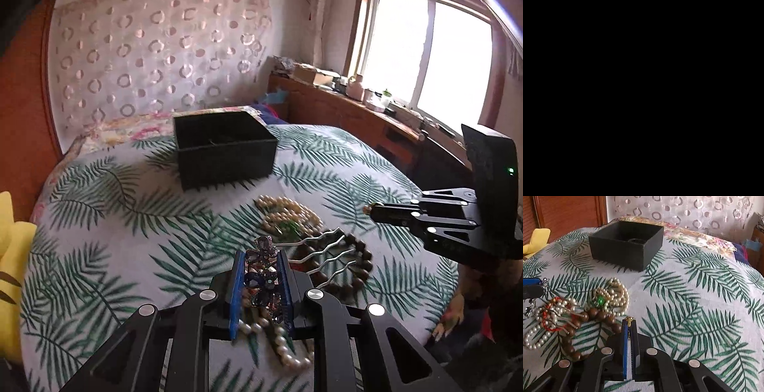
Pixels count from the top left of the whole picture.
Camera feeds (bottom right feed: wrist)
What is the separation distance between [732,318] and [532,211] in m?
1.125

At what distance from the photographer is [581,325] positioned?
164mm

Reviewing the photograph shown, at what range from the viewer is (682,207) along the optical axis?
65.39 inches

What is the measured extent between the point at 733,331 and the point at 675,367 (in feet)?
0.499

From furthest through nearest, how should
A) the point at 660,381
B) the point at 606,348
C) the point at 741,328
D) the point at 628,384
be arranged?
the point at 741,328 > the point at 628,384 > the point at 606,348 > the point at 660,381

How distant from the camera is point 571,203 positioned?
0.827 m

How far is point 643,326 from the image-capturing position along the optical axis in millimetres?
174

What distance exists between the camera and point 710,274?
261mm

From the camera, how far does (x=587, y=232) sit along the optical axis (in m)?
0.419

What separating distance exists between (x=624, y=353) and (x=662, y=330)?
0.327 ft

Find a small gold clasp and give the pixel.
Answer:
(629, 320)

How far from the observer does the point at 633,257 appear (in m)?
0.239

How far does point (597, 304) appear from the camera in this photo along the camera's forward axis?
18.7cm

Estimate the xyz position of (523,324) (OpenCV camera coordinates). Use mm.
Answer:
(-198, 54, 155)

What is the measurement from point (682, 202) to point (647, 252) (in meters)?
1.941

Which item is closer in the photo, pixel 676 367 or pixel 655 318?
pixel 676 367

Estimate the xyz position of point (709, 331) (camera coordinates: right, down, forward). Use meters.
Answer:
(0.093, 0.052, 0.171)

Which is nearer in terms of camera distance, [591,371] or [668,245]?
[591,371]
